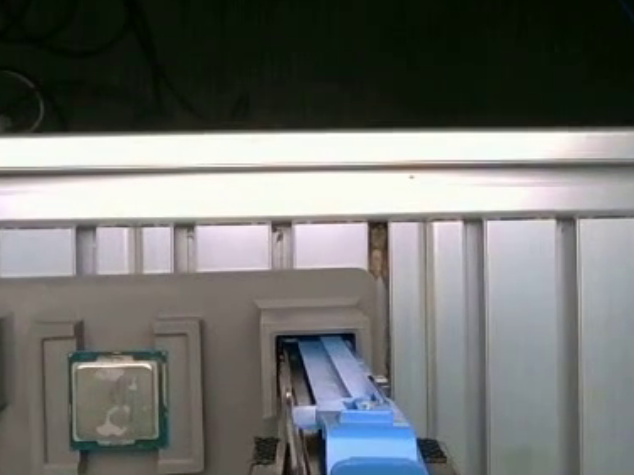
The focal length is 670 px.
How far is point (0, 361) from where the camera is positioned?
25.3 cm

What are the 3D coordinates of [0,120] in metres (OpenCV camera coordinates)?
(-0.516, -0.192, 1.072)

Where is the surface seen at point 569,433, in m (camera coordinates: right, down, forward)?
(0.106, 0.082, 0.282)

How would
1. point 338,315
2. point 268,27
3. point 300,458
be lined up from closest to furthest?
point 300,458
point 338,315
point 268,27

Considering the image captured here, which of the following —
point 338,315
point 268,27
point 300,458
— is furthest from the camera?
point 268,27

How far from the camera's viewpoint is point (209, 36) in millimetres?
1078

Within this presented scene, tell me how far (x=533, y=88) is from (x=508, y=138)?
907 mm

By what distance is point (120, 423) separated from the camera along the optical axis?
25.2 centimetres

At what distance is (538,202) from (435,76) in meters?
0.866

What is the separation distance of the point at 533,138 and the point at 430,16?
2.909ft

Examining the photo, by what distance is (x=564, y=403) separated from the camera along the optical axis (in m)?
0.282

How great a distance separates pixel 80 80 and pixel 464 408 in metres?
0.971

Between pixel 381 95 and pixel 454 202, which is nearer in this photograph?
pixel 454 202

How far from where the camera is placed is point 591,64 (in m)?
1.116

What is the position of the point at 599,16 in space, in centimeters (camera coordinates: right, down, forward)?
(47.9, -37.6, 111.2)

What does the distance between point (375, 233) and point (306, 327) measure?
0.204 ft

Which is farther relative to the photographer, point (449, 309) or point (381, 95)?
point (381, 95)

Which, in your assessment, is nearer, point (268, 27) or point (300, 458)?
point (300, 458)

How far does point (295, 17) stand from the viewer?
1.083 meters

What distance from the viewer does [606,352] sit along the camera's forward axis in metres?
0.282

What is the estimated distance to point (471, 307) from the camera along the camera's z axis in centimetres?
27.9

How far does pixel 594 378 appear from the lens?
11.12 inches

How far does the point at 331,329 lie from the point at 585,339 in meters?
0.118
